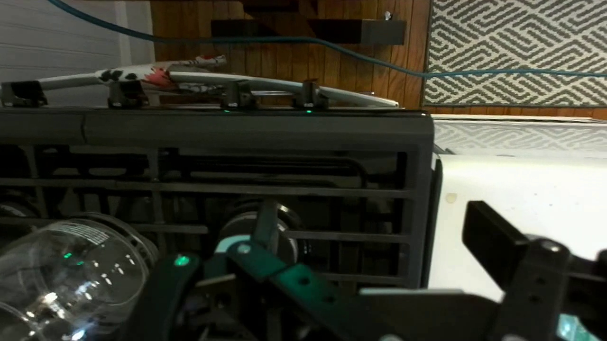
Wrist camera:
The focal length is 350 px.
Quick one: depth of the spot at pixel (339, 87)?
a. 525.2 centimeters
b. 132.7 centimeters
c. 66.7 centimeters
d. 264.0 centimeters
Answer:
b
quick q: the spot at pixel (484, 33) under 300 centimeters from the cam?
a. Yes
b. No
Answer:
a
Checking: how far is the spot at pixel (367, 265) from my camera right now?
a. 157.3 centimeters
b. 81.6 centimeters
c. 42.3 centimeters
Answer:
c
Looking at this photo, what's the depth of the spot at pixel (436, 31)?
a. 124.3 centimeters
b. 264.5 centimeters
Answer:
a
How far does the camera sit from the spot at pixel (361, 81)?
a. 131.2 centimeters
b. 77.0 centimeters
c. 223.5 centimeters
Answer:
a
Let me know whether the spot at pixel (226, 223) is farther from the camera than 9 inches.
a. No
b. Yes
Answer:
b
